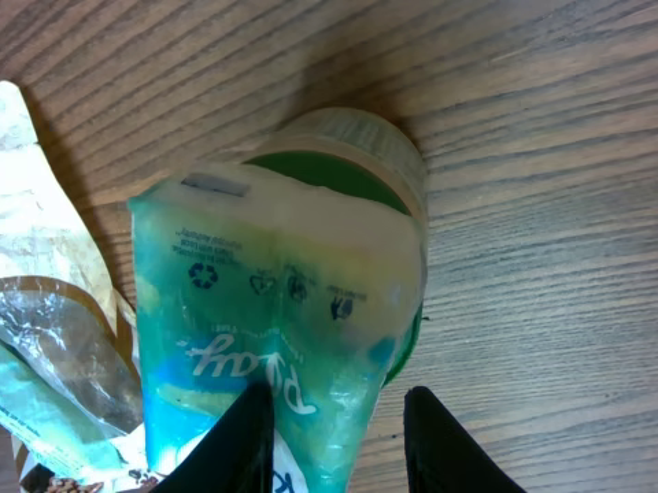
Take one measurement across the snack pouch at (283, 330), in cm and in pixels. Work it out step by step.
Real span ≈ 4.8 cm
Endpoints: (139, 309), (398, 348)
Span in the image = √((398 - 139)² + (348 - 309)²) = 262 px
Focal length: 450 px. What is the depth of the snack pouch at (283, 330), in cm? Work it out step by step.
Distance from the camera = focal length · real span / span in the image = 450 · 4.8 / 262 = 8.2 cm
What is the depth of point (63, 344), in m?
0.20
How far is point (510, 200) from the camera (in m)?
0.17
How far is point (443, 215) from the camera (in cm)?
18.0
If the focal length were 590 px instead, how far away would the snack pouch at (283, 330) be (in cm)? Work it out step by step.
Distance from the camera = focal length · real span / span in the image = 590 · 4.8 / 262 = 10.8 cm
